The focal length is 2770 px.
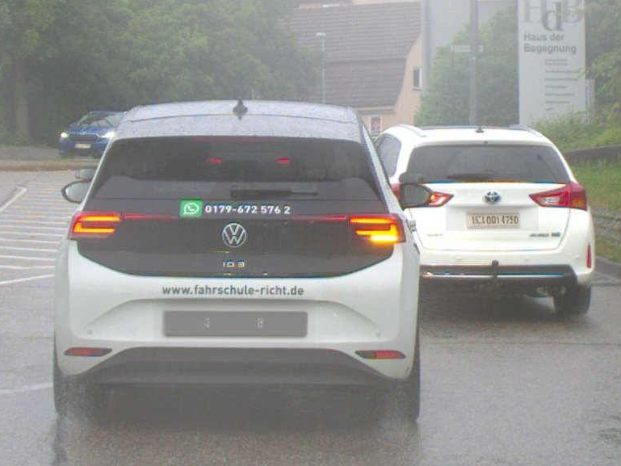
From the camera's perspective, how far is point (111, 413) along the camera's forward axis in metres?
12.5

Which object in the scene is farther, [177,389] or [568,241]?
[568,241]

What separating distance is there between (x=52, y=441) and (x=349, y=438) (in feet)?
4.37

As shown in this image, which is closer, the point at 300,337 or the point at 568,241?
the point at 300,337

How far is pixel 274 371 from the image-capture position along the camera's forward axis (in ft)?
40.6

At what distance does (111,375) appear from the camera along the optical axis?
12.5 meters

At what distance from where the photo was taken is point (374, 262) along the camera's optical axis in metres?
12.4

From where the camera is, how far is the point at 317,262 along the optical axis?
40.7ft

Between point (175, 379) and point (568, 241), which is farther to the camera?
point (568, 241)

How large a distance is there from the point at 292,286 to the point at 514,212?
765 centimetres

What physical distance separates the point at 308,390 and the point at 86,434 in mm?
1067

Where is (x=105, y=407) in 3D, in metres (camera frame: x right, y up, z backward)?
(-0.93, -0.79, -12.56)

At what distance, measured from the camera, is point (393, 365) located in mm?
12414

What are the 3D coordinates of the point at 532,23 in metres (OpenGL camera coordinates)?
(4.66, 4.38, -58.14)

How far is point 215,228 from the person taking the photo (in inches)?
491

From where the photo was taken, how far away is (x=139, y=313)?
1239cm

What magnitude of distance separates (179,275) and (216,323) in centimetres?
32

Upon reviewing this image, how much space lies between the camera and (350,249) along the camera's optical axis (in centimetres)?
1243

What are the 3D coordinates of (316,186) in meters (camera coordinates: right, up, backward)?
(0.03, 0.21, -12.47)

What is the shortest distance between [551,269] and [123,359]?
8.01m

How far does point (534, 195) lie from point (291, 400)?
776 centimetres
